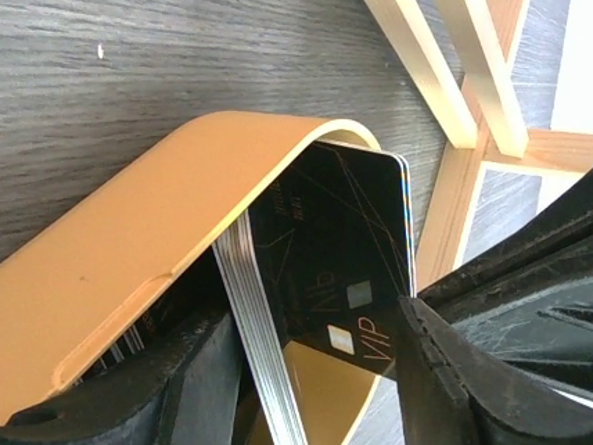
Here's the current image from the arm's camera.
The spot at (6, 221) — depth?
12.3 centimetres.
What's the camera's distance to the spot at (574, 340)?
16.6 centimetres.
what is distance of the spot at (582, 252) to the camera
15.4 centimetres.
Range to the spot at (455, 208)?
32.9 centimetres.
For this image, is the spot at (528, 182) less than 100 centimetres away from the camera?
Yes.
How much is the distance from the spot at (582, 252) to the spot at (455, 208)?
17.7 centimetres.
